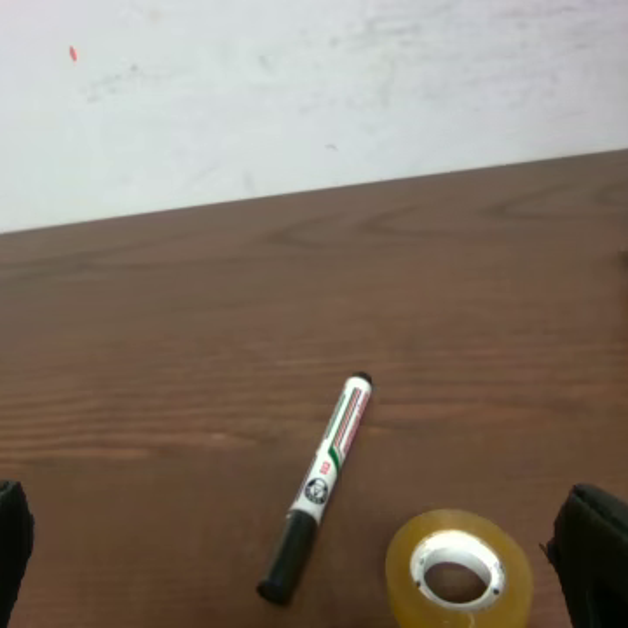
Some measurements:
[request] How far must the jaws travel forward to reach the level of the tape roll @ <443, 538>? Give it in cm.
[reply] 9.8 cm
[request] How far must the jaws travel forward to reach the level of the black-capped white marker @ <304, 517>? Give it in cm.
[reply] 12.0 cm
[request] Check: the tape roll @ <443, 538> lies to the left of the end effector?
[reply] No
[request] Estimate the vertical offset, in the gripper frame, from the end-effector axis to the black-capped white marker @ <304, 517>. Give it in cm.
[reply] Down by 12.4 cm
